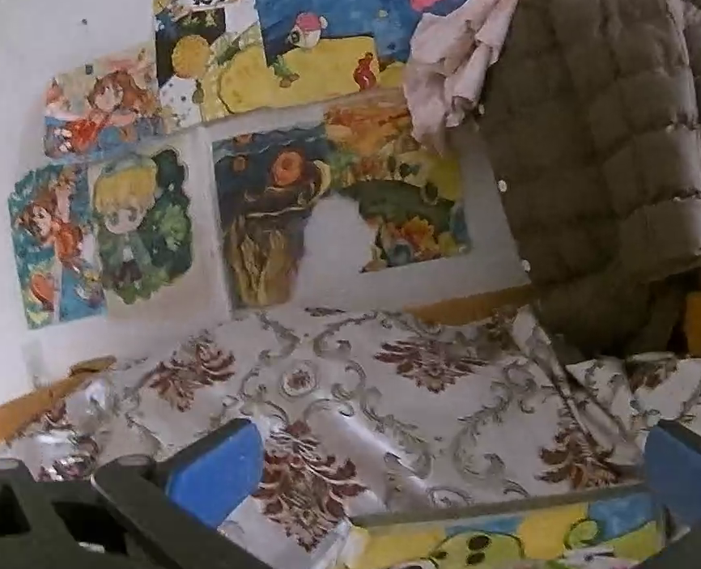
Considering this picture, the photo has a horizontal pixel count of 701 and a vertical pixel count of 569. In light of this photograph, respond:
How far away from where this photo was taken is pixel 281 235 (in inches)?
51.08

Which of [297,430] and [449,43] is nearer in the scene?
[297,430]

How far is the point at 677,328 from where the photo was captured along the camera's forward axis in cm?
72.8

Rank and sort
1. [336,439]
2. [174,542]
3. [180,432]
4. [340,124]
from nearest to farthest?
1. [174,542]
2. [336,439]
3. [180,432]
4. [340,124]

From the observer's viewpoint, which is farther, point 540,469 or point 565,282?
point 565,282

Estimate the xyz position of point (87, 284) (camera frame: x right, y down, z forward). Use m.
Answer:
(-0.634, 0.001, 1.340)

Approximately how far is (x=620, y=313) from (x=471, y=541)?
413 mm

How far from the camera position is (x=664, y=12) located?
0.704 m

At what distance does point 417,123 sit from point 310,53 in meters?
0.316

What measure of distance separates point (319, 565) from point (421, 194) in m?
0.856

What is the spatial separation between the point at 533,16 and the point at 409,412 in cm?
63.8

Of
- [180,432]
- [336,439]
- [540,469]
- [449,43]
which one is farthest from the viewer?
[449,43]

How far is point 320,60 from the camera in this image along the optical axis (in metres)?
1.269

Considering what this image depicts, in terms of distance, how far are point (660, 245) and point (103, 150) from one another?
1.201m

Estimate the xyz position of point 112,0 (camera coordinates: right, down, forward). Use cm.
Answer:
(-62.3, -69.6, 130.5)

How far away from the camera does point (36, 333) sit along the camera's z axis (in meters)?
1.359

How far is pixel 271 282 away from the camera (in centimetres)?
130.3

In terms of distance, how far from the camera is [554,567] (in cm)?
46.4

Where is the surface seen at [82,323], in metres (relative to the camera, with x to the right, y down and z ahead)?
(-0.651, 0.092, 1.344)

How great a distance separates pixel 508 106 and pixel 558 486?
601 mm

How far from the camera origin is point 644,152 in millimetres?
681

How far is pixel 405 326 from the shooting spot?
3.292 ft

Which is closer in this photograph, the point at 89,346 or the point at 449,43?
the point at 449,43
